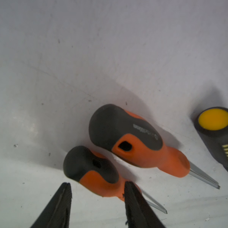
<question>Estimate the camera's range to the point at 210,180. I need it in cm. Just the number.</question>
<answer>18.0</answer>
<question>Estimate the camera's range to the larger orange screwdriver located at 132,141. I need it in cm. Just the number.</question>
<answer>7.7</answer>
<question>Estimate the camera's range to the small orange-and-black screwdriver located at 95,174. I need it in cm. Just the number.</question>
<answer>8.4</answer>
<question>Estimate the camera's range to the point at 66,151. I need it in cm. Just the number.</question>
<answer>9.8</answer>
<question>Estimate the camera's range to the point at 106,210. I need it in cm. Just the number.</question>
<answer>14.1</answer>
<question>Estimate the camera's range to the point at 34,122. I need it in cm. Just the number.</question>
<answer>8.0</answer>
